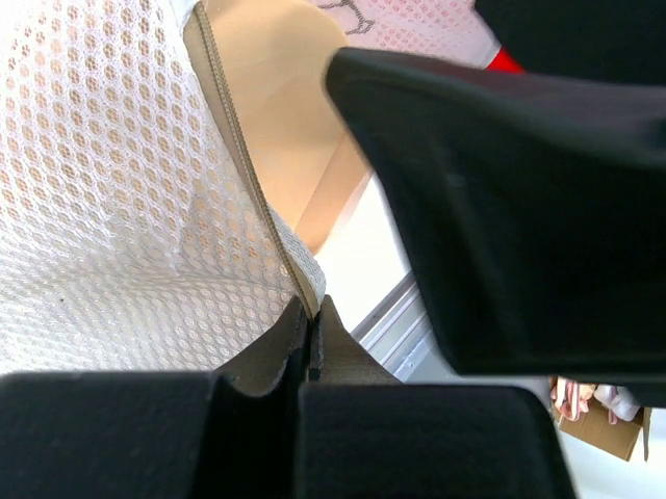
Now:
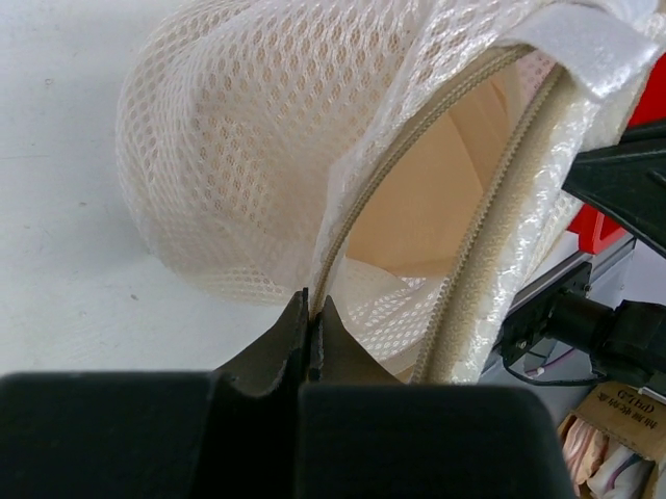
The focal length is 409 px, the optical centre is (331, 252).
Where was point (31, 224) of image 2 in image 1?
out of view
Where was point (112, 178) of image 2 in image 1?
out of view
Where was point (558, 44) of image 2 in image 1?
out of view
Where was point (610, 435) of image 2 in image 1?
hidden
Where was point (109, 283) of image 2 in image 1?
out of view
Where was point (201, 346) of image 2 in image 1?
hidden
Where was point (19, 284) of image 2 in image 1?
out of view
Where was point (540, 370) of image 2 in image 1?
hidden
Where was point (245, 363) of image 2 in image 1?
on the gripper
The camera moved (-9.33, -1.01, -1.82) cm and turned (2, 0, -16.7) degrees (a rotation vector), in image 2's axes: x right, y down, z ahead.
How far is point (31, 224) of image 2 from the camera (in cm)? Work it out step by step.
In image 1: out of view, so can't triangulate
Depth ≈ 16.2 cm
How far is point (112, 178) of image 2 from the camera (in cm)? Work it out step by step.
In image 1: out of view, so can't triangulate
Depth ≈ 17.5 cm
